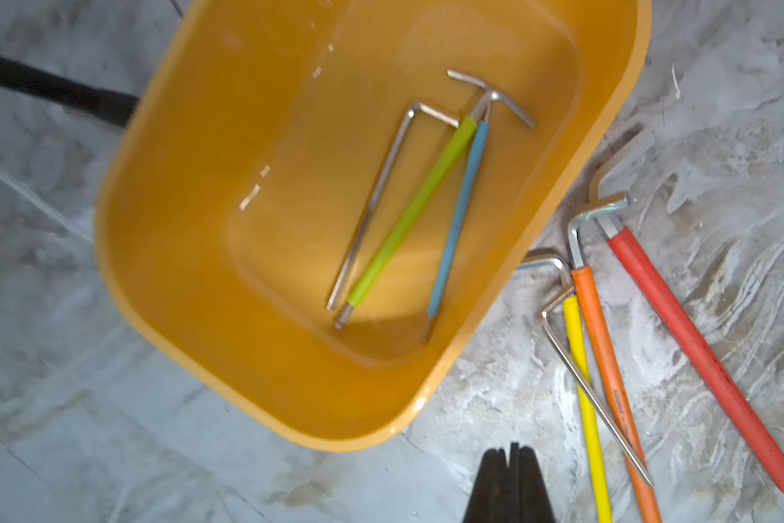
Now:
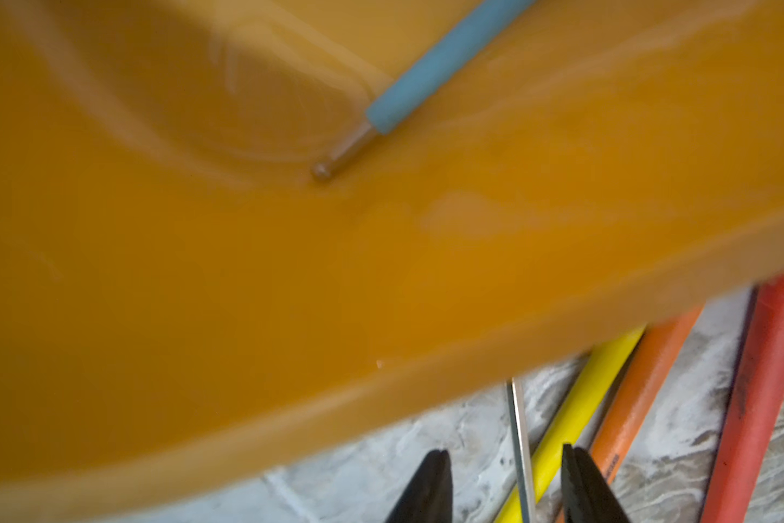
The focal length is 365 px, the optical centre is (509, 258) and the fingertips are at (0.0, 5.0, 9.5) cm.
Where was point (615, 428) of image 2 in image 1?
[608, 382]
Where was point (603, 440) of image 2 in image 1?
[605, 387]
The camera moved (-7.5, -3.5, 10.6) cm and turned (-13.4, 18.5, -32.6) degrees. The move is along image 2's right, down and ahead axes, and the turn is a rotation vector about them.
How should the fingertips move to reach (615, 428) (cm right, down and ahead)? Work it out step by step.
In image 1: (608, 382)
Lens distortion: small
With the camera's turn undone = (608, 382) rotated by (13.4, -18.5, 32.6) degrees = (438, 295)
Shift in x = 438 - 615 = -177 px
Pixels from centre = 438 - 509 = -71 px
Depth = (focal length * move right - pixels from centre * move ahead) / shift = (365 * (-7.5) - (-71) * 10.6) / (-177) = (-2737.5 - (-752.6)) / (-177) = -1984.9 / (-177) = 11.2 cm
Right of the camera ~ 3.3 cm
Down from the camera ~ 4.9 cm
Offset = (right, down, depth) - fingertips = (3.3, 4.9, 11.2) - (0.0, 5.0, 9.5) = (3.3, -0.1, 1.7) cm
Would closing now pinch that exact spot? no
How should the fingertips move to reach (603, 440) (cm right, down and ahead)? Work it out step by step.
In image 1: (605, 387)
Lens distortion: small
With the camera's turn undone = (605, 387) rotated by (13.4, -18.5, 32.6) degrees = (433, 297)
Shift in x = 433 - 603 = -170 px
Pixels from centre = 433 - 509 = -76 px
Depth = (focal length * move right - pixels from centre * move ahead) / shift = (365 * (-7.5) - (-76) * 10.6) / (-170) = (-2737.5 - (-805.6)) / (-170) = -1931.9 / (-170) = 11.4 cm
Right of the camera ~ 2.9 cm
Down from the camera ~ 5.3 cm
Offset = (right, down, depth) - fingertips = (2.9, 5.3, 11.4) - (0.0, 5.0, 9.5) = (2.9, 0.3, 1.9) cm
Would closing now pinch that exact spot? no
